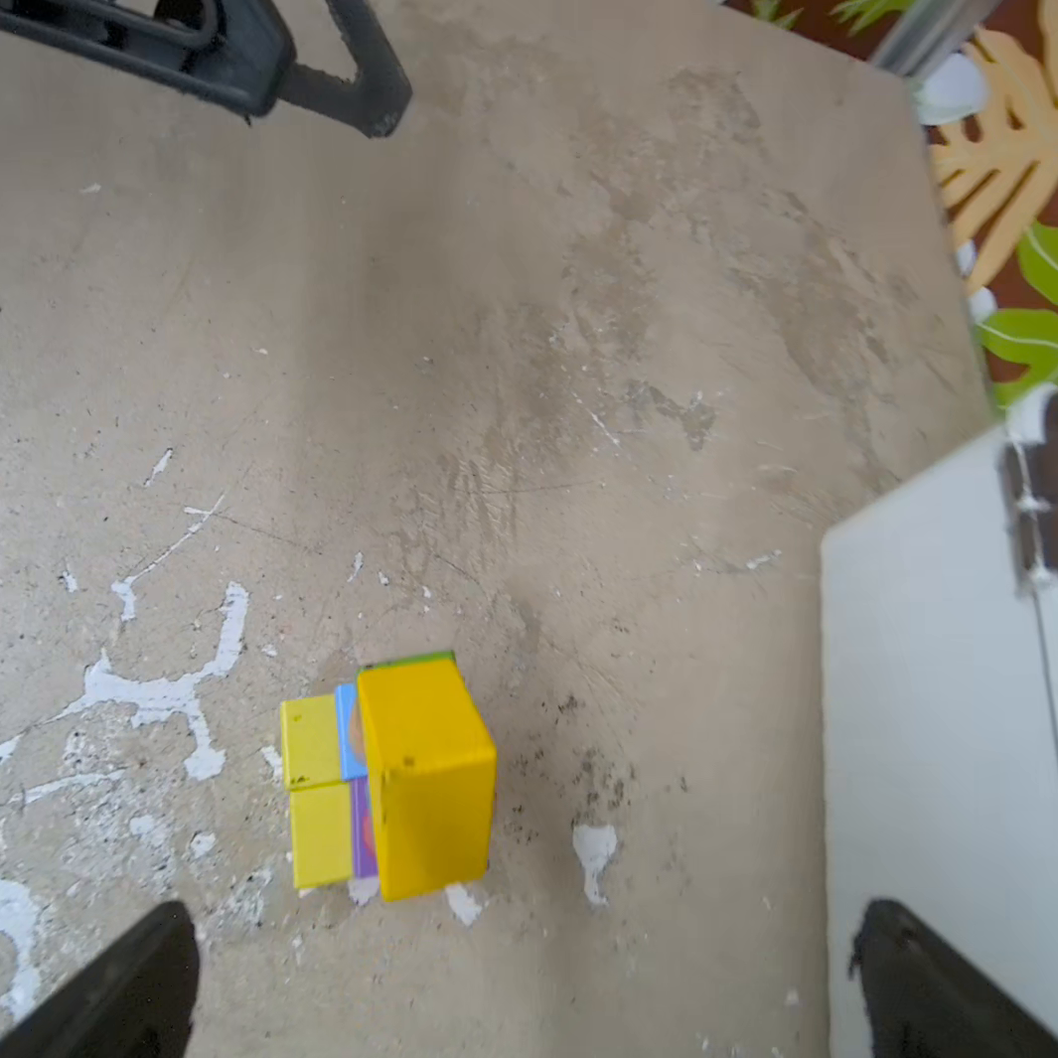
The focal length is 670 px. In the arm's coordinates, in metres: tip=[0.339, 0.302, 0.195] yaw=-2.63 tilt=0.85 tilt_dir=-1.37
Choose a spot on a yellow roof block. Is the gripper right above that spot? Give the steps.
Yellow roof block: at (431, 782)
Where the gripper would land: (404, 877)
Offset right in the image ≈ 0.002 m
Offset up in the image ≈ 0.022 m
Image right, in the arm's axes = (cos(yaw), sin(yaw)) = (cos(-2.63), sin(-2.63)) = (-0.872, -0.490)
Image up, in the arm's axes = (-sin(yaw), cos(yaw)) = (0.490, -0.872)
Move = offset right · image right + offset up · image up = 0.002 · (-0.872, -0.490) + 0.022 · (0.490, -0.872) = (0.009, -0.020) m
Goal = tip + move = (0.339, 0.302) + (0.009, -0.020) = (0.348, 0.282) m
Length of the move = √(0.009² + (-0.020)²) = 0.022 m
Lined up (within 0.02 m)? 0.022 ≥ 0.02, so no
